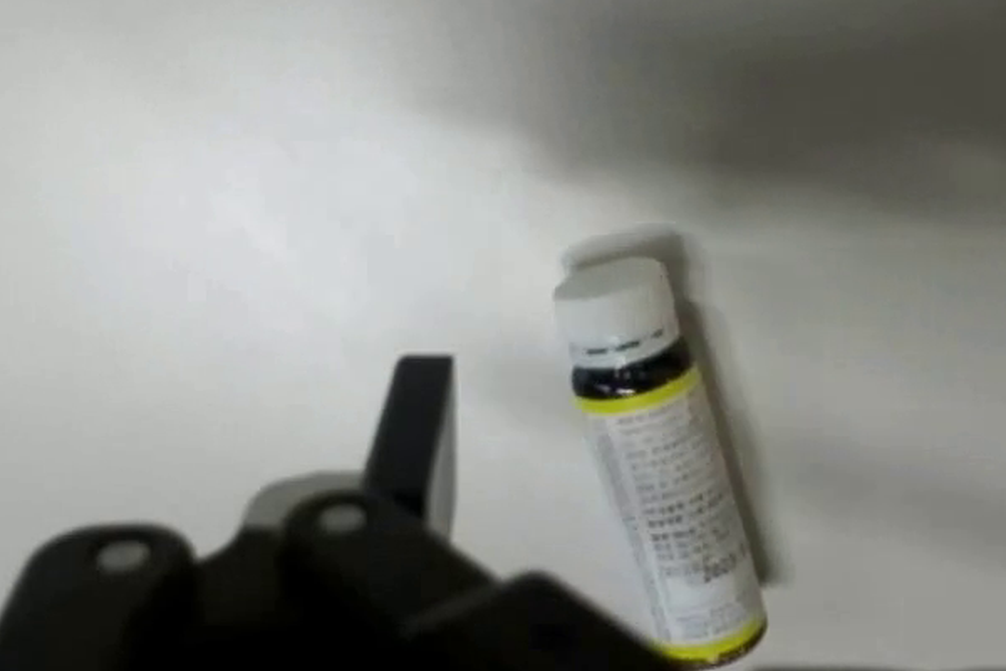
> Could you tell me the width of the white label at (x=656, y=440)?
About 21 millimetres
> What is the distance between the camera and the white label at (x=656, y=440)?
About 223 millimetres
